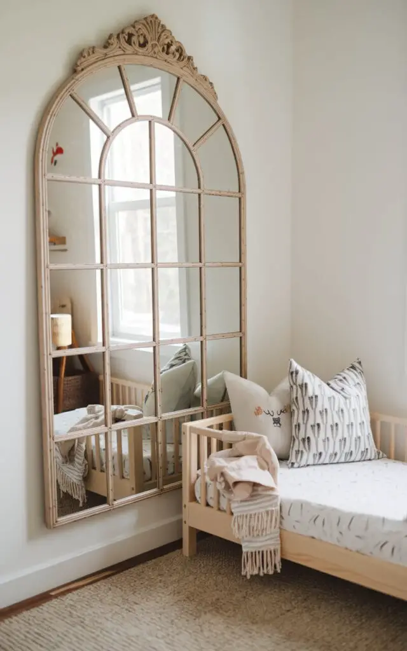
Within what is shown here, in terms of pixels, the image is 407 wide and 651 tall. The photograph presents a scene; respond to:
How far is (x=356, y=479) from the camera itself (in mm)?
2561

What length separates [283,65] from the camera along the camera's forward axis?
3244 mm

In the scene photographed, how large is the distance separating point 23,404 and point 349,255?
167cm

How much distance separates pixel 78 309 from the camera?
2.44m

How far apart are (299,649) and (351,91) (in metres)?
2.38

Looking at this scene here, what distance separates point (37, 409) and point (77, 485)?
0.35 m

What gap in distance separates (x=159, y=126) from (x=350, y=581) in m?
1.93

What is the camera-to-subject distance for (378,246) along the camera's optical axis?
9.78 feet

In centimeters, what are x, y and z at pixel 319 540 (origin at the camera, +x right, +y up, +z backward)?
(41, -77, -230)

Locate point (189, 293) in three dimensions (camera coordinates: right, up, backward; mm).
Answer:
(-60, 142, -2850)

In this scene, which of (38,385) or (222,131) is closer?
(38,385)

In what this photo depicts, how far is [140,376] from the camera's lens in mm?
2682

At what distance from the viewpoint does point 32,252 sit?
2.34 meters

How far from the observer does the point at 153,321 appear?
271 centimetres

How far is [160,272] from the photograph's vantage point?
274 centimetres

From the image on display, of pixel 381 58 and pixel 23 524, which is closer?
pixel 23 524

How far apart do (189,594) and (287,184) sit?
6.64 ft

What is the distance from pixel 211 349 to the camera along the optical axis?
2.97 meters

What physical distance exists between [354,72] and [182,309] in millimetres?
1386

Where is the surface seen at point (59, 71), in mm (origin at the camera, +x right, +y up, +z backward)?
(-530, 935, -2371)

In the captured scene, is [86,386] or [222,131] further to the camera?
[222,131]
